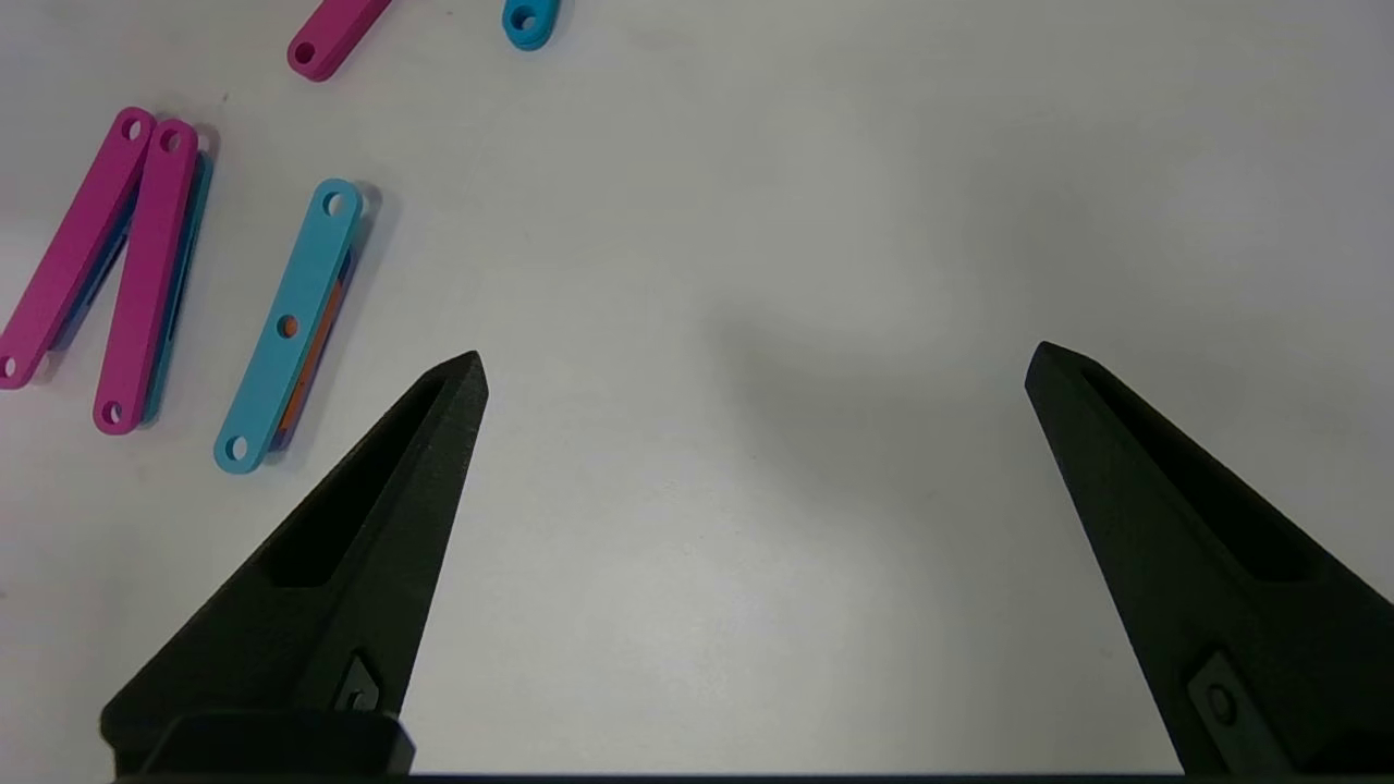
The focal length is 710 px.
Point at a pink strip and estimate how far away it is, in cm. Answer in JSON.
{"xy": [157, 221], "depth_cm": 28.1}
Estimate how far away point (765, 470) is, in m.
0.241
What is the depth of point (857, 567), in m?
0.233
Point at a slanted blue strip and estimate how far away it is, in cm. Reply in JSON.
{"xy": [327, 230], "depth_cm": 26.7}
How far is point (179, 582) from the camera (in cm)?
28.2
